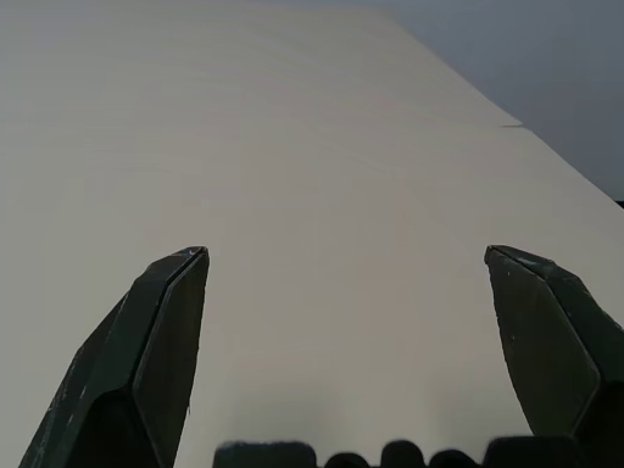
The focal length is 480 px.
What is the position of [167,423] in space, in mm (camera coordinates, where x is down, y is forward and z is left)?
(36, 90, 27)

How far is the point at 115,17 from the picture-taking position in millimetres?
717

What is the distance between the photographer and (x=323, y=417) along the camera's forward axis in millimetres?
186

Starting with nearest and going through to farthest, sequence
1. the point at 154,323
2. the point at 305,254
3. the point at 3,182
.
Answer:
the point at 154,323
the point at 305,254
the point at 3,182

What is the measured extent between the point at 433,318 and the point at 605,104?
3.591 feet

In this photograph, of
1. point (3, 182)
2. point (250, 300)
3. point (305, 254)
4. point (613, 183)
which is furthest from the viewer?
point (613, 183)

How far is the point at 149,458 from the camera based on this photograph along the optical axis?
85mm

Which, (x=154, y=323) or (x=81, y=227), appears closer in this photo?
(x=154, y=323)

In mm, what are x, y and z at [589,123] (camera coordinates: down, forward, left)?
(-255, 1108, -641)

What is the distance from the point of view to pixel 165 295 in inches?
3.74

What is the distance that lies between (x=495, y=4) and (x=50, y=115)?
2.677ft

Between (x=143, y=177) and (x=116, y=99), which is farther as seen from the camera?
(x=116, y=99)

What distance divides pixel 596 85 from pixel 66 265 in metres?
1.151

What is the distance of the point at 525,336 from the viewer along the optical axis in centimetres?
10.1

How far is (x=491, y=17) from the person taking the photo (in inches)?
36.00

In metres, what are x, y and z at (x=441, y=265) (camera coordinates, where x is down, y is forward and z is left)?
(0.018, 0.273, -0.073)

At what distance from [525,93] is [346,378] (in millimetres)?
1010

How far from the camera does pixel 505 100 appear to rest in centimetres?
103.3

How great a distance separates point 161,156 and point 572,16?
3.050 feet

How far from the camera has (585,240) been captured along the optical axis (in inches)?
11.97

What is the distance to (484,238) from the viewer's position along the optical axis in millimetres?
298

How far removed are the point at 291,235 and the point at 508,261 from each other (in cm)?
18.5
